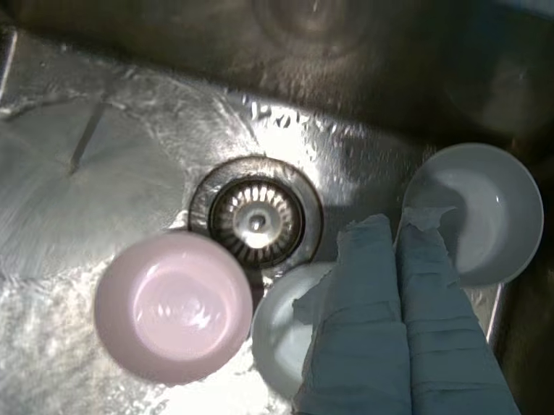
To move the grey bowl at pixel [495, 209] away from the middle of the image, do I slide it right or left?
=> right
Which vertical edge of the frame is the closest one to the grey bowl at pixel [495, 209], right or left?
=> right
